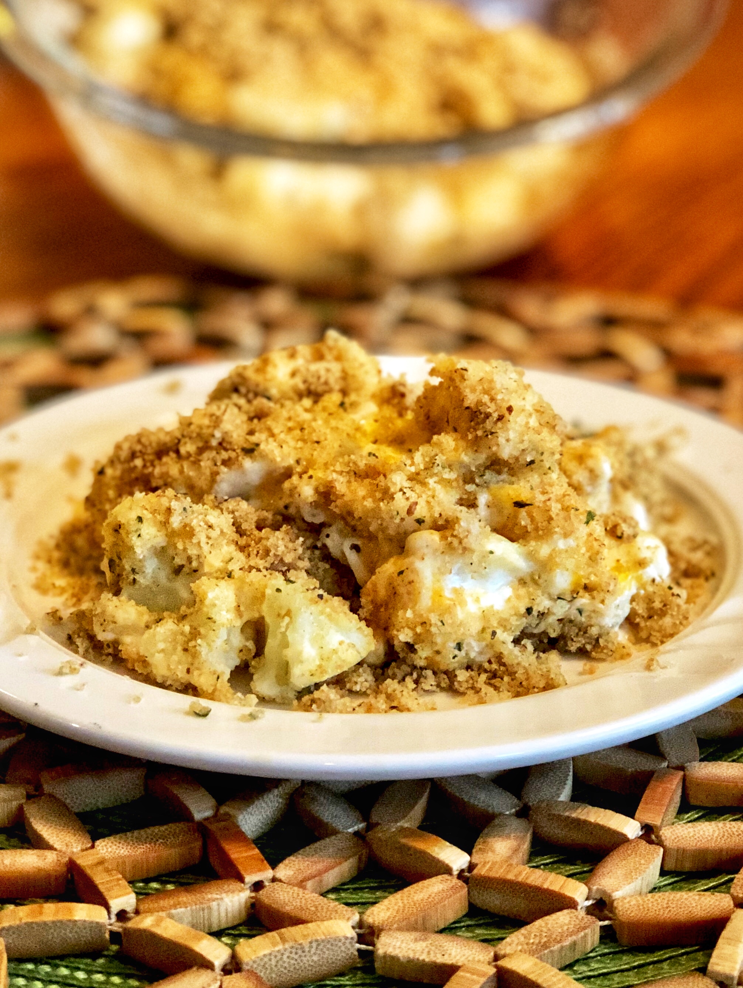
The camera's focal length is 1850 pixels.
Roughly how long would you say the cauliflower floret at pixel <218, 599> is in meters?
0.060
Tell me the distance from the viewpoint to the cauliflower floret at pixel <218, 599>. In meters, please.
0.399
